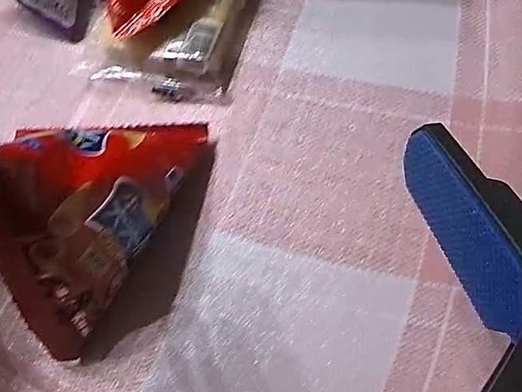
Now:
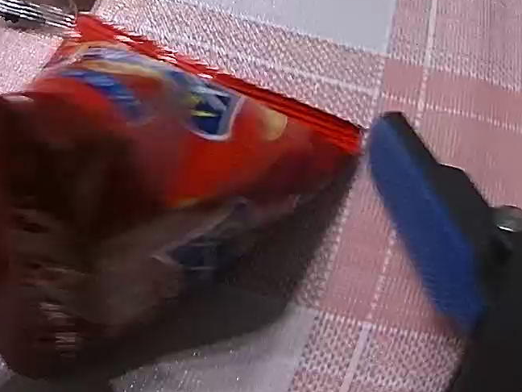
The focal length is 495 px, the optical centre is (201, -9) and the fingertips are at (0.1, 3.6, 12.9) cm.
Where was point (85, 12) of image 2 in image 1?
[227, 85]
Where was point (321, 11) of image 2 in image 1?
[403, 67]
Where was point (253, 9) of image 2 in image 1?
[352, 70]
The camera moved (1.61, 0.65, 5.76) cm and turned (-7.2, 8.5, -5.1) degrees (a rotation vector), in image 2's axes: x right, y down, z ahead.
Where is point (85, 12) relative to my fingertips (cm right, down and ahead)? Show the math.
Match in image 1: (227, 85)
Lens distortion: small
With the camera's turn undone = (227, 85) rotated by (7.2, -8.5, 5.1) degrees = (148, 21)
Shift in x = 148 - 85 = 63 px
Pixels from centre = 148 - 201 = -53 px
Depth = (focal length × move right - pixels from centre × move ahead) / shift = (495 × 1.61 - (-53) × 5.76) / 63 = (796.95 - (-305.28)) / 63 = 1102.23 / 63 = 17.5 cm
Right of the camera = (x - centre x) × depth / focal length = (85 - 201) × 17.5 / 495 = -4.1 cm
Down from the camera = (y - centre y) × depth / focal length = (12 - (-9)) × 17.5 / 495 = 0.7 cm
From the fingertips = (right, down, depth) - fingertips = (-4.1, 0.7, 17.5) - (0.1, 3.6, 12.9) = (-4.2, -2.9, 4.6) cm
Between the fingers? no
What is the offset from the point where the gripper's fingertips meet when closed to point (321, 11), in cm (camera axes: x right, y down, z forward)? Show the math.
Match in image 1: (403, 67)
Lens distortion: too large to triangulate
Depth by eye ≈ 16.8 cm
Right of the camera = (x - centre x) × depth / focal length = (321 - 201) × 16.8 / 495 = 4.1 cm
Down from the camera = (y - centre y) × depth / focal length = (11 - (-9)) × 16.8 / 495 = 0.7 cm
From the fingertips = (right, down, depth) - fingertips = (4.1, 0.7, 16.8) - (0.1, 3.6, 12.9) = (4.0, -2.9, 3.9) cm
Between the fingers? no
